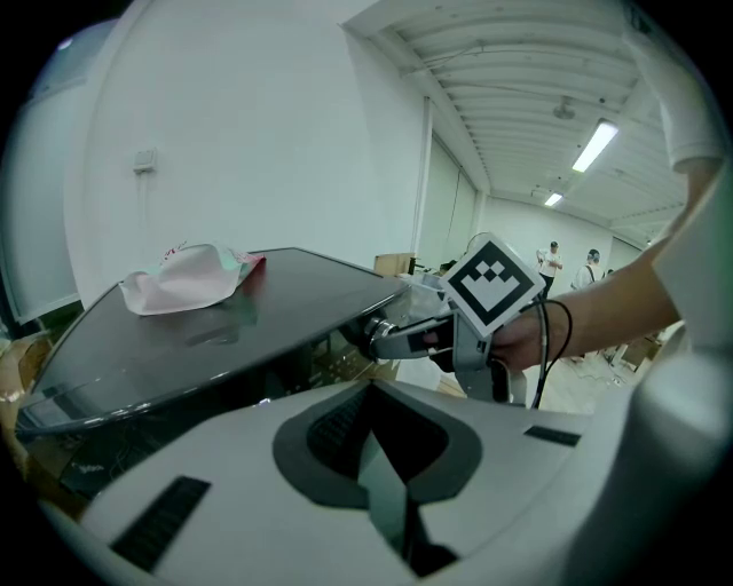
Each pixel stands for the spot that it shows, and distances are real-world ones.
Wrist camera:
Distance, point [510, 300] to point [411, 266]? 165.3 centimetres.
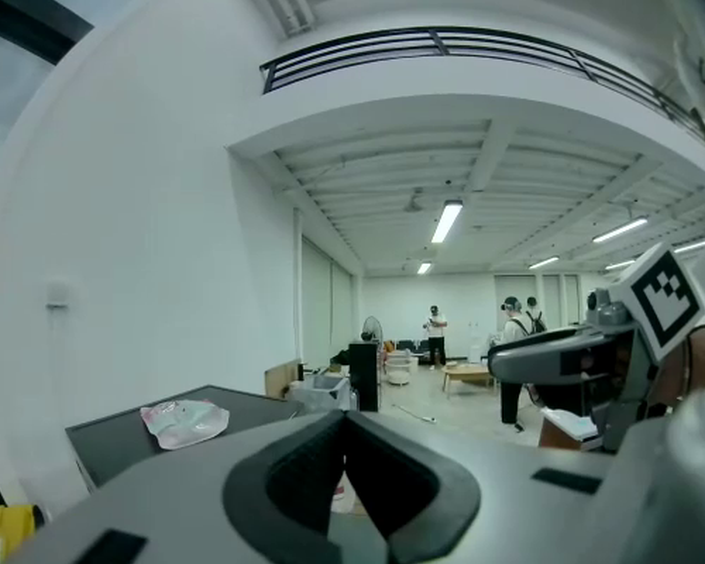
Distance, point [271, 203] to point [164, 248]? 120.8 centimetres.
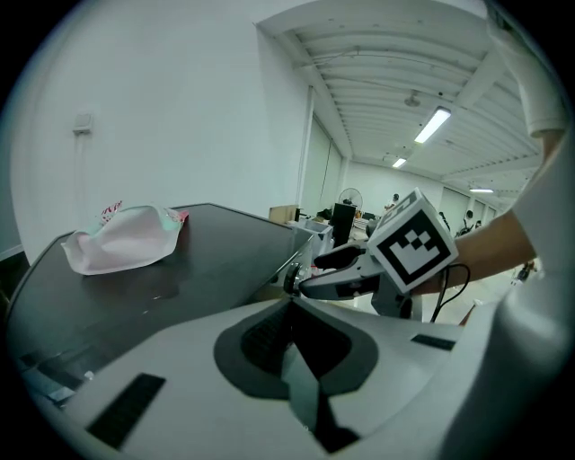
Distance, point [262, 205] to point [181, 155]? 81.2 centimetres.
